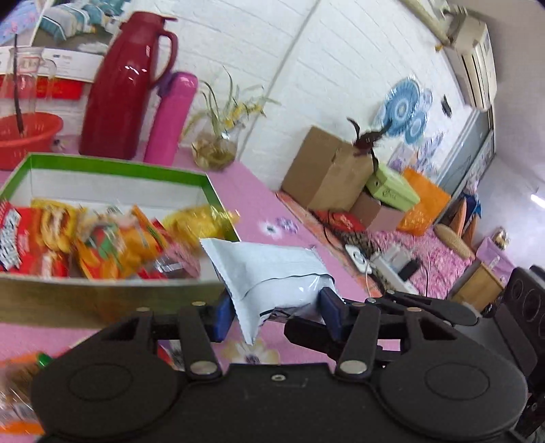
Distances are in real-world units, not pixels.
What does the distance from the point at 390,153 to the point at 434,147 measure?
22.60 inches

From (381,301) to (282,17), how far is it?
2.263 ft

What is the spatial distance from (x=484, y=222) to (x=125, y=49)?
384.4cm

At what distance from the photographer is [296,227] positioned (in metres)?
0.515

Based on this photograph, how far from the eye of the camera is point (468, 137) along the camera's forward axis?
5.531 feet

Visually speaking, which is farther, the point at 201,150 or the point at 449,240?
the point at 449,240

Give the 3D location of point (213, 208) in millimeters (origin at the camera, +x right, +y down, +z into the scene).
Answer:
(-74, -28, 279)

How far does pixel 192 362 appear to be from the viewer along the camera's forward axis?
60 mm

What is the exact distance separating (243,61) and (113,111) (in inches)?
13.79

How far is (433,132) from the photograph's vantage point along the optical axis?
4.272ft

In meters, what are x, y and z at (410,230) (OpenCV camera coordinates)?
(0.690, -0.013, 1.207)

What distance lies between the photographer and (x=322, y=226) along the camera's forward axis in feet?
2.535

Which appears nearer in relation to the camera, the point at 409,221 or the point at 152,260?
the point at 152,260

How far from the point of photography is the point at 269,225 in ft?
1.546

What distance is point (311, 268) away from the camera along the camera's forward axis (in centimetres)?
15.6

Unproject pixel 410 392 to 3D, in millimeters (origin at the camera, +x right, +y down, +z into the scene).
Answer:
(32, 38, 46)

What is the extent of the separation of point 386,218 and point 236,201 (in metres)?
0.725

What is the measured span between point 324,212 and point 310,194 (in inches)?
3.28

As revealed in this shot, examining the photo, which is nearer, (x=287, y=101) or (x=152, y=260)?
(x=152, y=260)

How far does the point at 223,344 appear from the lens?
0.234 metres

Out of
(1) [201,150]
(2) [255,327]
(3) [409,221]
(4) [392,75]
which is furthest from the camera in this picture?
(3) [409,221]

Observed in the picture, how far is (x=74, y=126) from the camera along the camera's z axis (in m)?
0.391

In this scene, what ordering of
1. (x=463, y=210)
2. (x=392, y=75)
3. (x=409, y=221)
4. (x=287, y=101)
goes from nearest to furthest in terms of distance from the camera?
1. (x=287, y=101)
2. (x=392, y=75)
3. (x=409, y=221)
4. (x=463, y=210)
